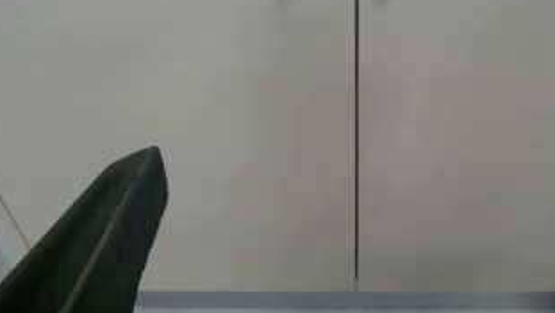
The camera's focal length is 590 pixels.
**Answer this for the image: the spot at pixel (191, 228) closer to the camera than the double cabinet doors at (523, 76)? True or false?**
false

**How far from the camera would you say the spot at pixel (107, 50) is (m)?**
0.52 m

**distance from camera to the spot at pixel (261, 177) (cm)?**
60 cm

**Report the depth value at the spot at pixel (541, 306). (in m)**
0.78 m

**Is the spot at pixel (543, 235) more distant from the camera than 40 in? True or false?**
false

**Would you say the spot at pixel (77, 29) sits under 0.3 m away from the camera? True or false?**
false

